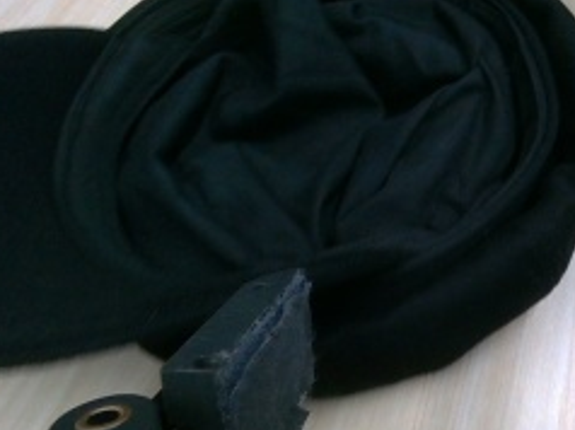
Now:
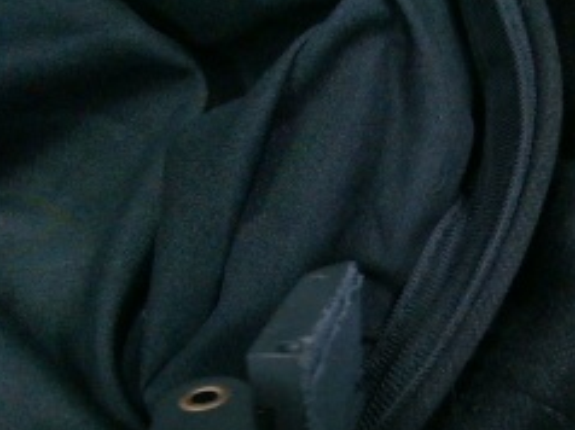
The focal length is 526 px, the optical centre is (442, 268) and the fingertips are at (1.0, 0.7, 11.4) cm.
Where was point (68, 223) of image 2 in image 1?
[298, 165]
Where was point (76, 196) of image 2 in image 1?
[304, 153]
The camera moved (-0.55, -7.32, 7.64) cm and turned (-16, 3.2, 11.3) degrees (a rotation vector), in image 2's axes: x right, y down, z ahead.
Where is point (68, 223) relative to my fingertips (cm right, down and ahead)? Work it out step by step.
In image 1: (298, 165)
Lens distortion: small
With the camera's turn undone = (298, 165) rotated by (16, -3.2, -11.3) degrees = (216, 35)
Shift in y = 35 - 223 = -188 px
Pixels from centre = 35 - 268 = -233 px
Depth = (focal length · move down - pixels from centre · move ahead) / shift = (526 · (-7.32) - (-233) · 7.64) / (-188) = (-3850.32 - (-1780.12)) / (-188) = -2070.2 / (-188) = 11.0 cm
Right of the camera = (x - centre x) · depth / focal length = (68 - 442) · 11.0 / 526 = -7.8 cm
Down from the camera = (y - centre y) · depth / focal length = (223 - 268) · 11.0 / 526 = -0.9 cm
From the fingertips = (right, down, depth) - fingertips = (-7.8, -0.9, 11.0) - (1.0, 0.7, 11.4) = (-8.8, -1.6, -0.4) cm
Would closing now pinch that exact spot? no
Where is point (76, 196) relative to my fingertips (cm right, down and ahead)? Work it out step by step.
In image 1: (304, 153)
Lens distortion: small
With the camera's turn undone = (304, 153) rotated by (16, -3.2, -11.3) degrees = (218, 19)
Shift in y = 19 - 196 = -177 px
Pixels from centre = 19 - 268 = -249 px
Depth = (focal length · move down - pixels from centre · move ahead) / shift = (526 · (-7.32) - (-249) · 7.64) / (-177) = (-3850.32 - (-1902.36)) / (-177) = -1947.96 / (-177) = 11.0 cm
Right of the camera = (x - centre x) · depth / focal length = (76 - 442) · 11.0 / 526 = -7.7 cm
Down from the camera = (y - centre y) · depth / focal length = (196 - 268) · 11.0 / 526 = -1.5 cm
From the fingertips = (right, down, depth) - fingertips = (-7.7, -1.5, 11.0) - (1.0, 0.7, 11.4) = (-8.7, -2.2, -0.4) cm
Would closing now pinch that exact spot? no
